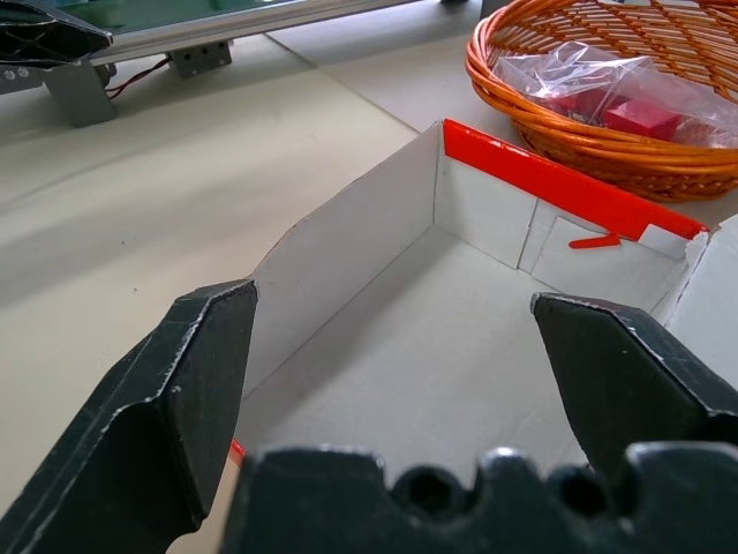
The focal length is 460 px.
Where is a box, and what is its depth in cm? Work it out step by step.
Pixel: (398, 346)
Edge pixels: (482, 452), (514, 146)
Span in the image = √((514 − 482)² + (452 − 146)²) = 308 px
Actual span ≈ 14.6 cm
Depth = focal length × actual span ÷ span in the image = 460 × 14.6 ÷ 308 = 21.8 cm
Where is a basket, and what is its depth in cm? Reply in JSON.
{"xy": [690, 43], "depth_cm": 37.3}
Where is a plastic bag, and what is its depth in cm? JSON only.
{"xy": [601, 89], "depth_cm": 31.1}
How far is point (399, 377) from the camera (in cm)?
22.8
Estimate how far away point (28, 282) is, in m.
0.279
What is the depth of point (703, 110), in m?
0.283
